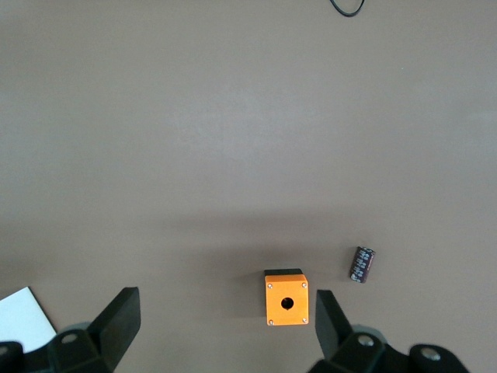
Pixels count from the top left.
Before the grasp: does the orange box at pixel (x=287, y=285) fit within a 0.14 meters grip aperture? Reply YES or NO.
YES.
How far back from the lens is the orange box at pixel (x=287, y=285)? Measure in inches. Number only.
20.5
